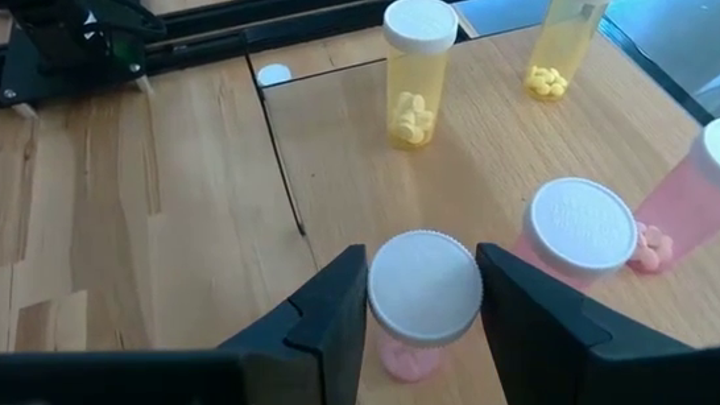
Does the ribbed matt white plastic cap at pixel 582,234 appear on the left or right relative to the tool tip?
Right, I think.

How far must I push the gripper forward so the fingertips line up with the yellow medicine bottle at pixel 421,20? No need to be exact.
About 0.07 meters.

